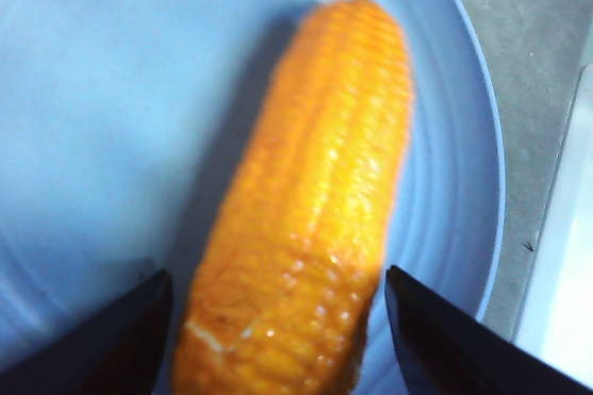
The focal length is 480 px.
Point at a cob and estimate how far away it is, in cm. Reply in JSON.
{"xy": [305, 230], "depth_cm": 11.8}
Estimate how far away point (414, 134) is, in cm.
20.1
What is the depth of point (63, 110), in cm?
14.6
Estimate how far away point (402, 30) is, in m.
0.21
